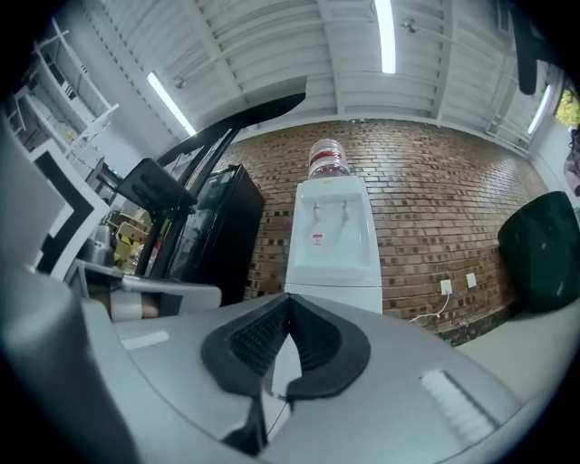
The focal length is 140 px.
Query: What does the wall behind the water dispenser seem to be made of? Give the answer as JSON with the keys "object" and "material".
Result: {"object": "wall", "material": "brick"}
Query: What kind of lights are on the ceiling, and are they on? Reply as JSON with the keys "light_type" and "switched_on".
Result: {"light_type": "long tube-style lights", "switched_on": true}
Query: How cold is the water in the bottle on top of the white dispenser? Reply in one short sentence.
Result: The photo can't show the water's temperature.
Query: Quick one: depth of the spot at (224, 162) in centimeters?
Result: 167.8 cm.
